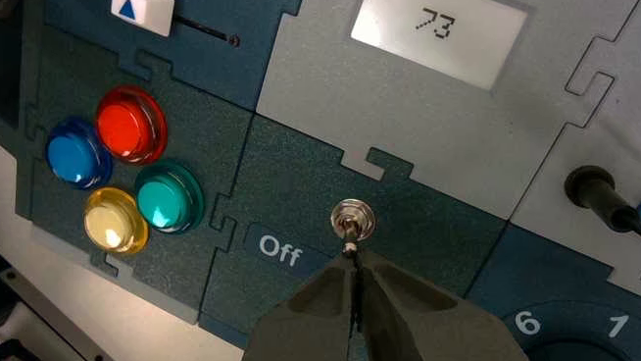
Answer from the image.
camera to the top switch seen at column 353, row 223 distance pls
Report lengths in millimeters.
Roughly 156 mm from the viewpoint.

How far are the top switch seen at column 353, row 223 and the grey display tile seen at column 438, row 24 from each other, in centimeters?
That's roughly 7.4 cm.

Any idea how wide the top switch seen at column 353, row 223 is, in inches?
I'd say 0.6 in.

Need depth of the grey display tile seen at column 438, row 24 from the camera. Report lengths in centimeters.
Roughly 13.1 cm from the viewpoint.

